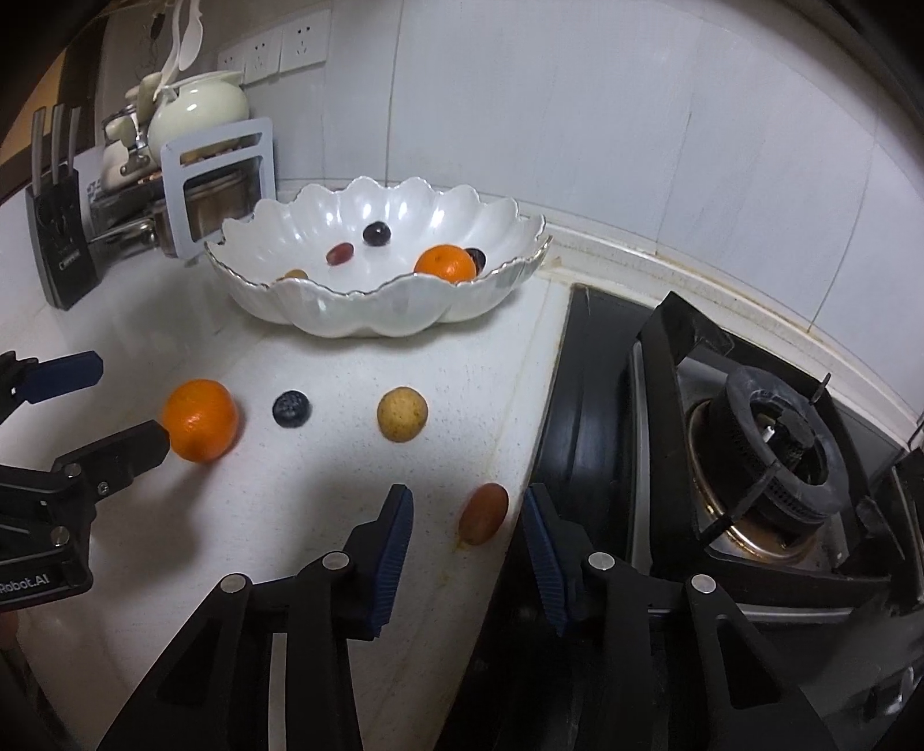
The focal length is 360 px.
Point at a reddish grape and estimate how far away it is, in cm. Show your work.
Location: (484, 515)
Edges: (464, 508), (500, 527)
Apparent size = sqrt((500 - 464)**2 + (527 - 508)**2) = 41 px
Physical size ~ 1.8 cm
Distance from the camera = focal length * physical size / apparent size = 360 * 1.8 / 41 = 15.8 cm
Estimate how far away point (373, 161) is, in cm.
37.6
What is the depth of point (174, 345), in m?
0.221
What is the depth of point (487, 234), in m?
0.336
